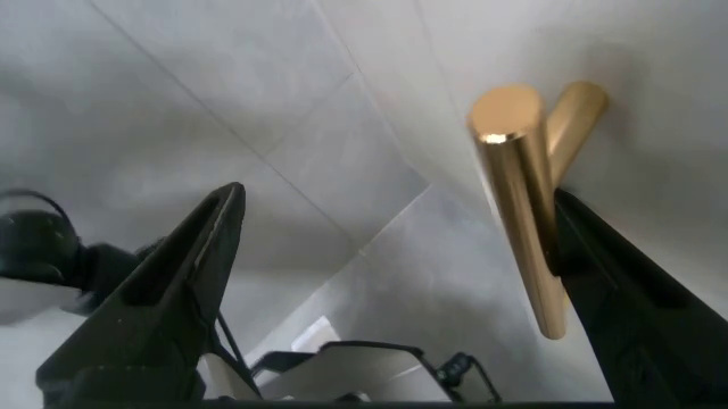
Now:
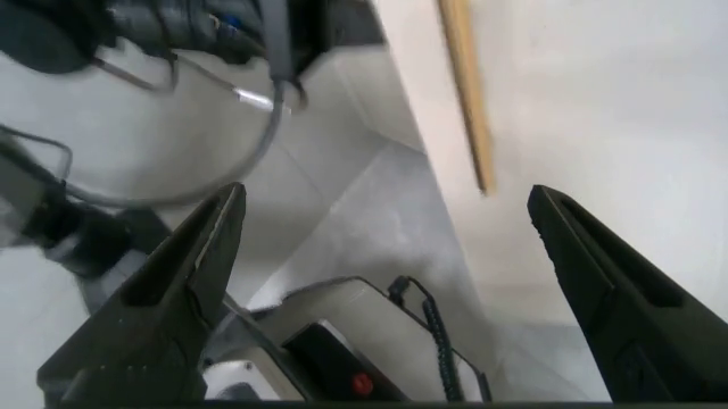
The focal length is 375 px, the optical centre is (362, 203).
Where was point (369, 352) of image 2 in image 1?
out of view
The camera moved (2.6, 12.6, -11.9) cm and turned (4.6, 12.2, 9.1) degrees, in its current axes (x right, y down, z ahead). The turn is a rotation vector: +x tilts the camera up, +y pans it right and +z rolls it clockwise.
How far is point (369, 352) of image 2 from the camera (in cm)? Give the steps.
In image 1: out of view, so can't triangulate
Depth: about 57.7 cm
